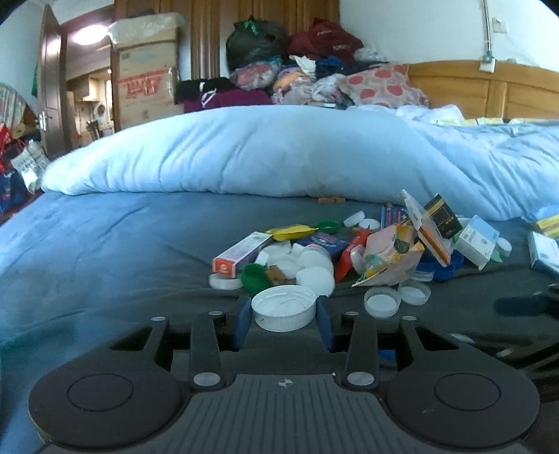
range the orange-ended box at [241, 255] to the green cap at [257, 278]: 5 centimeters.
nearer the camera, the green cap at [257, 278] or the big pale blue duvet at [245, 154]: The green cap.
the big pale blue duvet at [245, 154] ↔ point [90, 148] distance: 57 centimeters.
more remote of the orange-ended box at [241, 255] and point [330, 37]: Point [330, 37].
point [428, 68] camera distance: 105 centimeters.
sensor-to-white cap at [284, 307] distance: 14 centimeters.
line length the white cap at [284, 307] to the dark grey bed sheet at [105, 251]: 38 centimeters.
